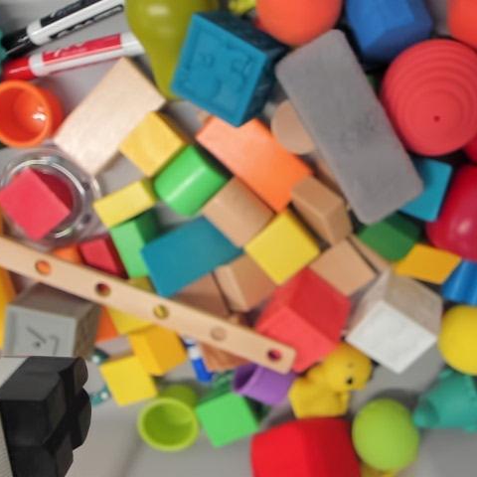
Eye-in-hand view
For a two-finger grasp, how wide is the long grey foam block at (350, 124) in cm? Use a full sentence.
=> In reality, the long grey foam block at (350, 124) is 5.1cm wide.
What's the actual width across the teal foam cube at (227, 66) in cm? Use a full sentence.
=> Edge to edge, the teal foam cube at (227, 66) spans 6.9cm.
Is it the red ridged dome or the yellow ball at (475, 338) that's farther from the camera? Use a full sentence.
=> Of the red ridged dome and the yellow ball at (475, 338), the camera is farther from the yellow ball.
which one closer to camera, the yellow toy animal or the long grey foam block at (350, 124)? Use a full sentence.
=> Comparing how far the yellow toy animal and the long grey foam block at (350, 124) are from the camera, the nearer is the long grey foam block.
